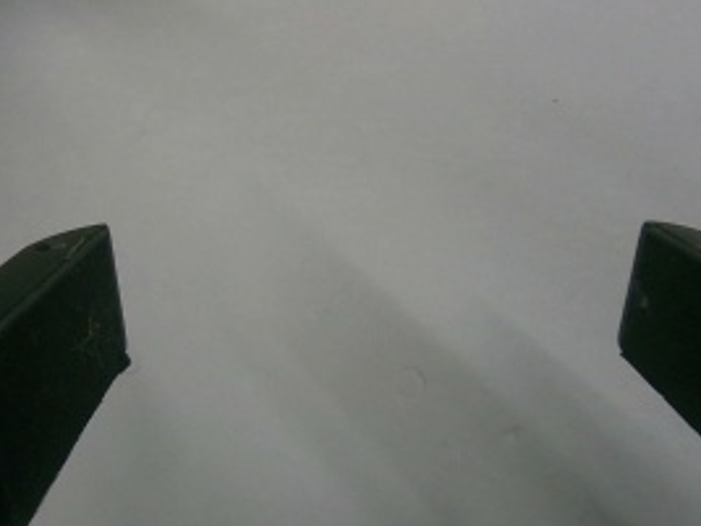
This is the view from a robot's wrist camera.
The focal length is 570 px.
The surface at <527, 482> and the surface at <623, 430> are 2.3 centimeters apart.
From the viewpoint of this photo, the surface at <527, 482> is 11.7 centimeters away.
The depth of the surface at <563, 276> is 13.7 centimeters.
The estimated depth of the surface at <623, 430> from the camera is 11.8 centimeters.
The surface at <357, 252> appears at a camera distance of 15.2 centimeters.
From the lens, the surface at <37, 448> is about 6.8 centimeters away.
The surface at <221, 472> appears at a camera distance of 13.0 centimeters.
